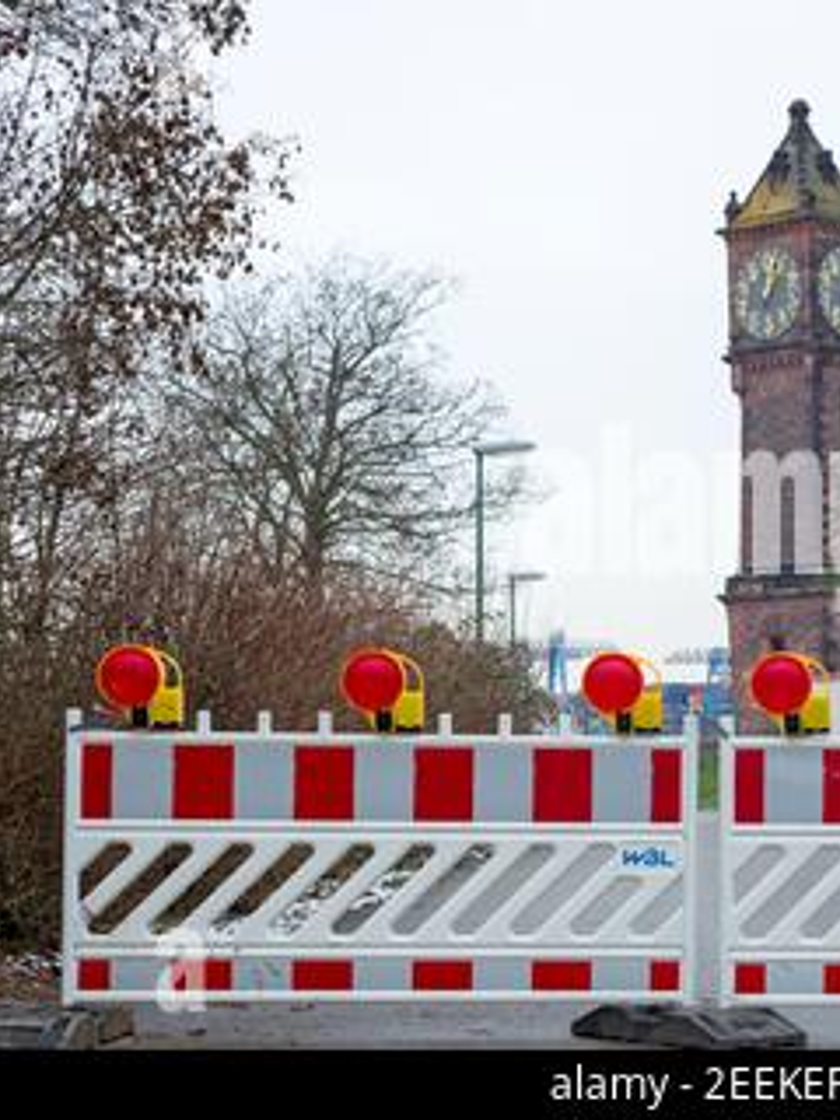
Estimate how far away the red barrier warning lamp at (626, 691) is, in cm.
825.8
